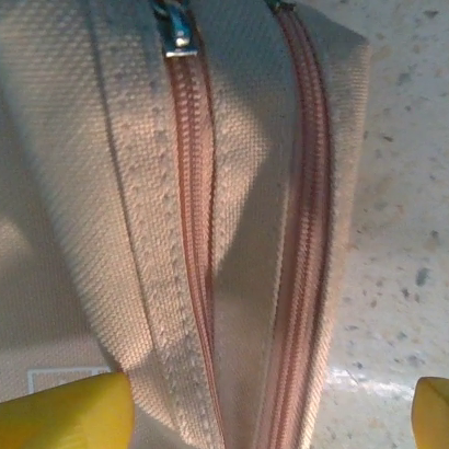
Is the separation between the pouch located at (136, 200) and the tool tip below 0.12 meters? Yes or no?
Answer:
yes
